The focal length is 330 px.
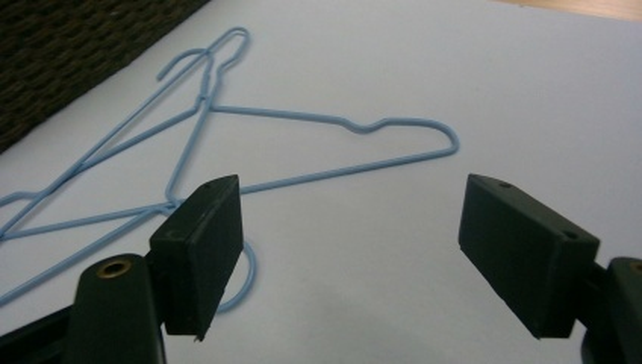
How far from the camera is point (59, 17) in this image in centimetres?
30.3

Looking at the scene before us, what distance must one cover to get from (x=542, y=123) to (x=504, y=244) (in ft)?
0.658

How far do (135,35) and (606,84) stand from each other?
44.1 cm

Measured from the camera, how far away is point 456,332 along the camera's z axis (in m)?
0.172

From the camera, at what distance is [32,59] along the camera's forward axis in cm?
30.0

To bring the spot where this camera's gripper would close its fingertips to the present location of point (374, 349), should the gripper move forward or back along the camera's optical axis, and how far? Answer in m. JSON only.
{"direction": "forward", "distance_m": 0.061}

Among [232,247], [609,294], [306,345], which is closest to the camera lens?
[609,294]

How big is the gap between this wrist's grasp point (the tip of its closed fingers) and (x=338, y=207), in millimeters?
113

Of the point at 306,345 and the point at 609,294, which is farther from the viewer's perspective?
the point at 306,345

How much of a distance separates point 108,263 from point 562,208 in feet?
0.764

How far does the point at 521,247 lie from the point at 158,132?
11.67 inches

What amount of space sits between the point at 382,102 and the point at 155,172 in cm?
19.5

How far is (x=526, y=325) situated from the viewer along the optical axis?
7.5cm

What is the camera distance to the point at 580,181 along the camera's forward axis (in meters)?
0.207

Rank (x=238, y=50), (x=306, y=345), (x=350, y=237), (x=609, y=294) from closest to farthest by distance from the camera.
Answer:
(x=609, y=294)
(x=306, y=345)
(x=350, y=237)
(x=238, y=50)

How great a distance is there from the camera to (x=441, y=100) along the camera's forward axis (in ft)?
0.862

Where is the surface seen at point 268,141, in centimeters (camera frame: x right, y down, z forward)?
(-4.2, -3.2, 26.7)

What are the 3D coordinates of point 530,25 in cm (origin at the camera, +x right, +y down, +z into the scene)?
(19.0, -14.2, 29.6)

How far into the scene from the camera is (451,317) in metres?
0.176

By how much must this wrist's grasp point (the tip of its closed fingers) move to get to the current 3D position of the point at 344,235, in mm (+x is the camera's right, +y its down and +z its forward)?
(7, 28, 100)

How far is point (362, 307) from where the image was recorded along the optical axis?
0.186 m

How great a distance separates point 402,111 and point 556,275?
0.210 metres

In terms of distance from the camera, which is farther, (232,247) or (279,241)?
(279,241)

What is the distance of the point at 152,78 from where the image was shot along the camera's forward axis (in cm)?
34.2

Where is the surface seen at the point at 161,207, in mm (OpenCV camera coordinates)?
(-119, 19, 245)

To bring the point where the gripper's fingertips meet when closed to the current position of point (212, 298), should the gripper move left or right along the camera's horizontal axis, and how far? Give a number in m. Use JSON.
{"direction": "left", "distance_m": 0.034}

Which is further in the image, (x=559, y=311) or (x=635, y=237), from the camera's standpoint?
(x=635, y=237)
